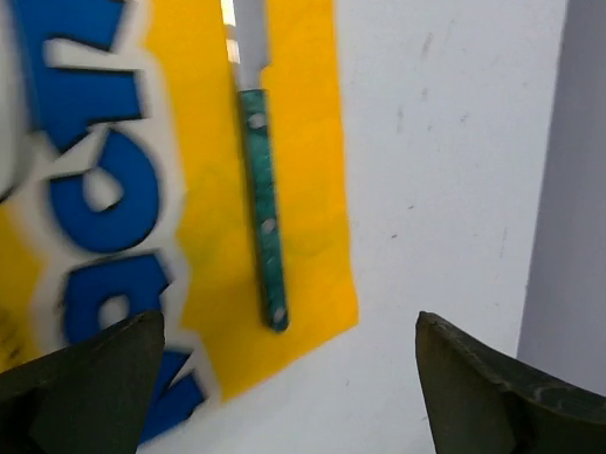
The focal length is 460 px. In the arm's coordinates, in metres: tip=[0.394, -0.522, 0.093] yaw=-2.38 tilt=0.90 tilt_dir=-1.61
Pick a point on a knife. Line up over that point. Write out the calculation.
Knife: at (243, 22)
Where the gripper would land: (191, 275)
Offset right in the picture: about 0.028 m
Offset up in the picture: about 0.099 m
Picture right, in the arm's axes = (cos(yaw), sin(yaw)) = (cos(-2.38), sin(-2.38)) = (-0.724, -0.690)
Picture up, in the arm's axes = (-sin(yaw), cos(yaw)) = (0.690, -0.724)
Move = offset right * picture right + offset up * picture up = 0.028 * (-0.724, -0.690) + 0.099 * (0.690, -0.724) = (0.048, -0.091) m
New position = tip + move = (0.394, -0.522) + (0.048, -0.091) = (0.442, -0.613) m
Length of the move = sqrt(0.048^2 + (-0.091)^2) = 0.103 m
Already lined up (within 0.02 m)? 0.103 >= 0.02, so no
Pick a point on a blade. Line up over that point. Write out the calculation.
Blade: at (248, 46)
Where the gripper would land: (191, 275)
Offset right in the picture: about 0.030 m
Offset up in the picture: about 0.091 m
Picture right, in the arm's axes = (cos(yaw), sin(yaw)) = (cos(-2.38), sin(-2.38)) = (-0.724, -0.690)
Picture up, in the arm's axes = (-sin(yaw), cos(yaw)) = (0.690, -0.724)
Move = offset right * picture right + offset up * picture up = 0.030 * (-0.724, -0.690) + 0.091 * (0.690, -0.724) = (0.041, -0.087) m
New position = tip + move = (0.394, -0.522) + (0.041, -0.087) = (0.435, -0.609) m
Length of the move = sqrt(0.041^2 + (-0.087)^2) = 0.096 m
Already lined up (within 0.02 m)? 0.096 >= 0.02, so no
